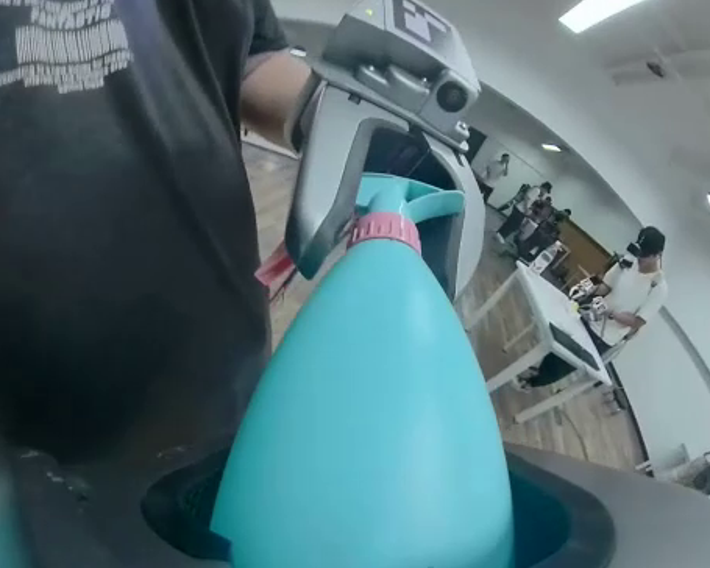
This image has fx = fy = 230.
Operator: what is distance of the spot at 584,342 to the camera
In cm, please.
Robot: 114 cm
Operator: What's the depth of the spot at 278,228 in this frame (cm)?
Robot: 234 cm
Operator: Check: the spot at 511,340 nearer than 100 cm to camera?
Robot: no
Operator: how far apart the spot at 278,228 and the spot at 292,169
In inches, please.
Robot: 75 in
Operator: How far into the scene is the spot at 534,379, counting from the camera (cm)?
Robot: 178 cm
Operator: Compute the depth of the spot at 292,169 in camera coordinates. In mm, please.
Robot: 3689 mm
